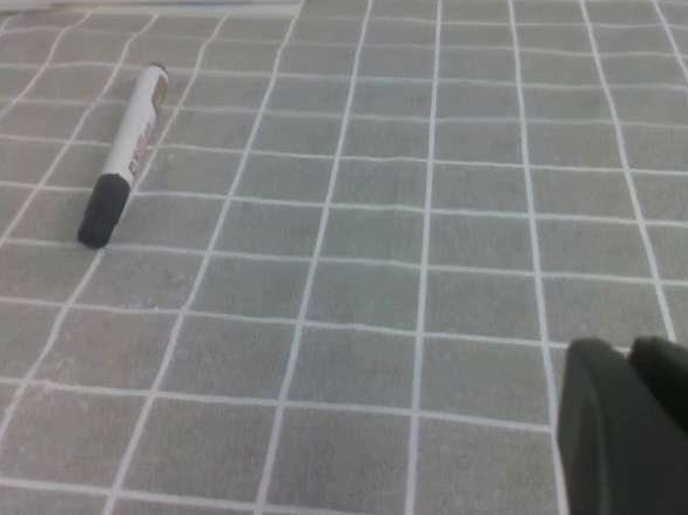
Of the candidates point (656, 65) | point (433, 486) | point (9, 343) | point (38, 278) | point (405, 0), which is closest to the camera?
point (433, 486)

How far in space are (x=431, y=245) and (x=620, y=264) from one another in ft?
0.263

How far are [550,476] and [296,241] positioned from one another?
0.149 m

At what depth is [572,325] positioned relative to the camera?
0.917 ft

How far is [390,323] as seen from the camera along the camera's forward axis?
0.283 meters

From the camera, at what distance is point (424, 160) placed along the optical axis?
364 mm

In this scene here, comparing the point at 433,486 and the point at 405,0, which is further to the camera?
the point at 405,0

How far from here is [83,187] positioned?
0.353 meters

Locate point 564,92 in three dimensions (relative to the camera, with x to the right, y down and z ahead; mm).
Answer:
(125, -94, 407)

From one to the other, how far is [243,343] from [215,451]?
4.8 centimetres

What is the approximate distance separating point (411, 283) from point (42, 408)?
15.0 cm

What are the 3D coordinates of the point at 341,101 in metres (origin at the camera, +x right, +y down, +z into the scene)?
(-0.002, -0.090, 0.407)

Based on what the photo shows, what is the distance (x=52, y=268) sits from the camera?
0.312 m

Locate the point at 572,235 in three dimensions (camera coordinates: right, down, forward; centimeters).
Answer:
(10.2, -1.0, 31.8)

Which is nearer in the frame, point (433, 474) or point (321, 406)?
point (433, 474)

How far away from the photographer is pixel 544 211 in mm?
331

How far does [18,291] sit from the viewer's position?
11.88 inches

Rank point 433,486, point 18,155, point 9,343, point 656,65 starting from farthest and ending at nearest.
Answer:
1. point 656,65
2. point 18,155
3. point 9,343
4. point 433,486

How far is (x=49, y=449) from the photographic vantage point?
24.5 cm

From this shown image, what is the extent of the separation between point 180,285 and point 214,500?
10.2 centimetres

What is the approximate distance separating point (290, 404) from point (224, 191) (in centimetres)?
13.2

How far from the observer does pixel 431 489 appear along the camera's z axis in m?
0.229

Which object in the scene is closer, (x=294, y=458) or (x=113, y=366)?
(x=294, y=458)
